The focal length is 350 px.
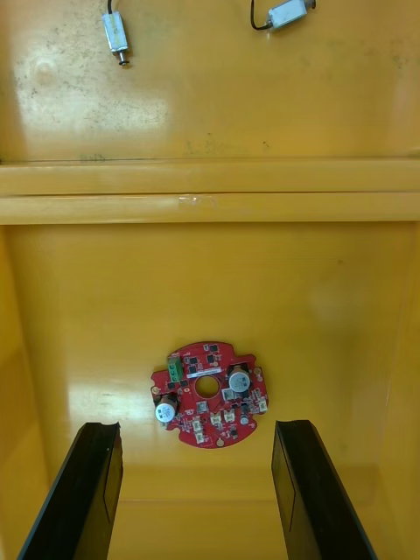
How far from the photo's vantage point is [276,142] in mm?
233

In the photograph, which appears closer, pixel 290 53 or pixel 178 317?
pixel 290 53

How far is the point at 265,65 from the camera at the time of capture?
0.722 ft

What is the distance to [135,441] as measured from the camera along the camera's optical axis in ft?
1.00

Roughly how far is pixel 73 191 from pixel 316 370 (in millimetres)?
225

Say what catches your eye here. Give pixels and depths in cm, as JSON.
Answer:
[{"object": "round red circuit board", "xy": [209, 394], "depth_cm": 28.1}]

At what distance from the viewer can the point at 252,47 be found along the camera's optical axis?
0.713 feet

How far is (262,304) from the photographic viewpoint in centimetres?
26.4

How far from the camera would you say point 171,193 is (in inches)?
7.17

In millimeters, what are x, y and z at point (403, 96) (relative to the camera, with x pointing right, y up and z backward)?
(133, 115, -223)

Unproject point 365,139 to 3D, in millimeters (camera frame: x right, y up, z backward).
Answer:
(111, 89, -231)

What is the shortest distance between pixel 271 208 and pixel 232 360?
137mm

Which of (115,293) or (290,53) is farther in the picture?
(115,293)

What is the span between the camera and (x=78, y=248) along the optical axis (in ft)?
0.84

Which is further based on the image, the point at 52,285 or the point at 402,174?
the point at 52,285

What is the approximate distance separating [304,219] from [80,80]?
172 millimetres

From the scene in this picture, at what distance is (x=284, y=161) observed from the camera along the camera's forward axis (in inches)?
6.93

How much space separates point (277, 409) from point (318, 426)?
0.04 m
